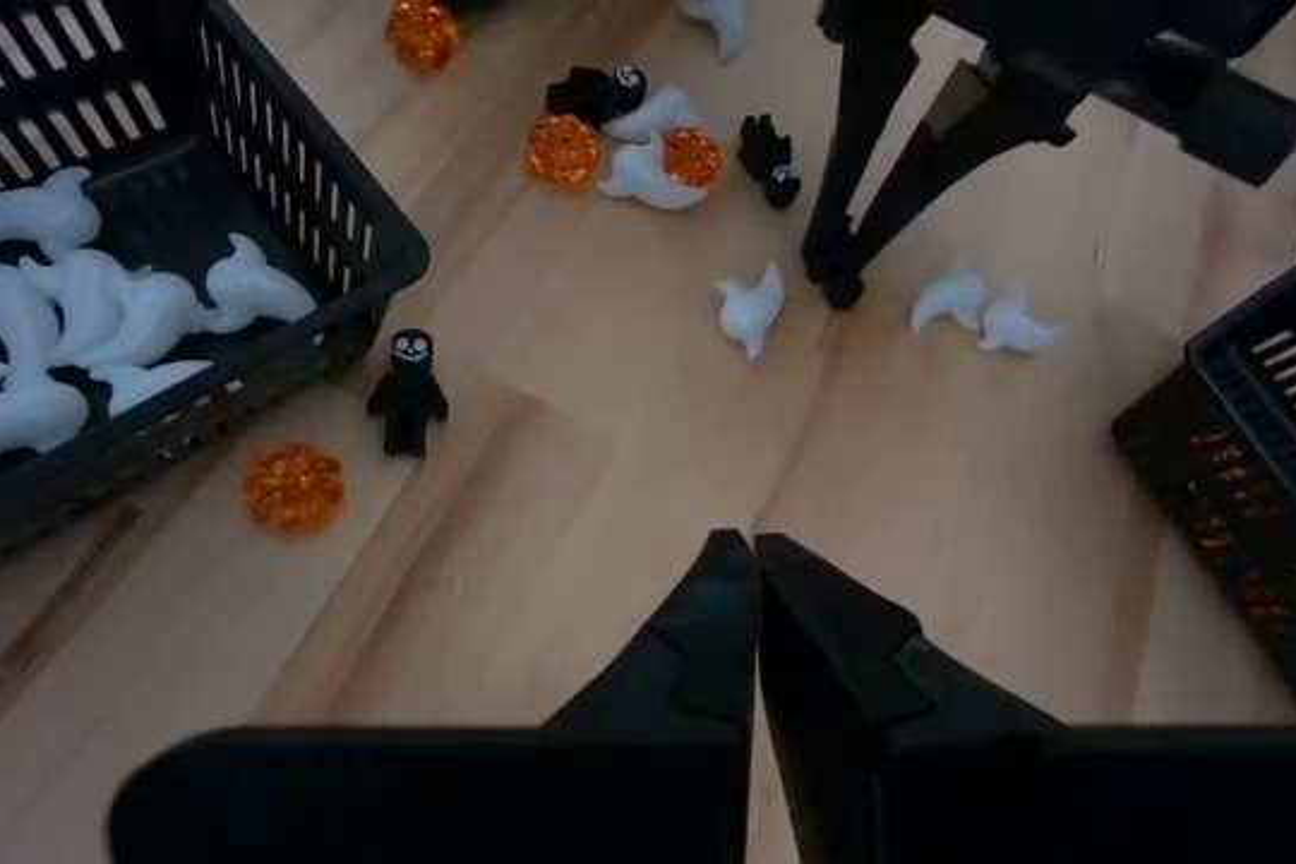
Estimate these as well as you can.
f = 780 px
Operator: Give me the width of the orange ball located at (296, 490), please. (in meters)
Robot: 0.024 m.
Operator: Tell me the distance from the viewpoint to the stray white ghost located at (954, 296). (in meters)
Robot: 0.284 m.
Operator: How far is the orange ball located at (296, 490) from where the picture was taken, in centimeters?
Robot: 19.5 cm.
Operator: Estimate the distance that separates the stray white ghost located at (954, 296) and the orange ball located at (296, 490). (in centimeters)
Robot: 22.4 cm.
